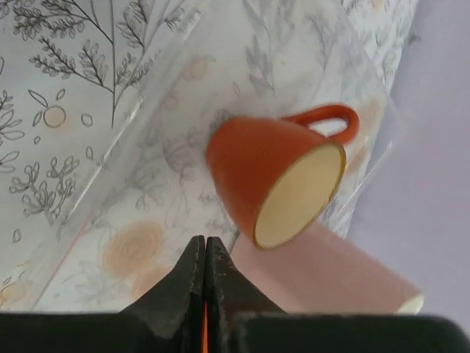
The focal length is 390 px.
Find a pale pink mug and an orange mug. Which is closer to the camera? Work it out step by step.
Pale pink mug: at (327, 276), depth ≈ 23.0 cm
Orange mug: at (273, 176), depth ≈ 17.1 cm
Depths: 17.1 < 23.0
Closer to the camera: orange mug
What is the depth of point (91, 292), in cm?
22.6
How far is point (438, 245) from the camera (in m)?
0.339
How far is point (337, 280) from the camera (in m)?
0.226
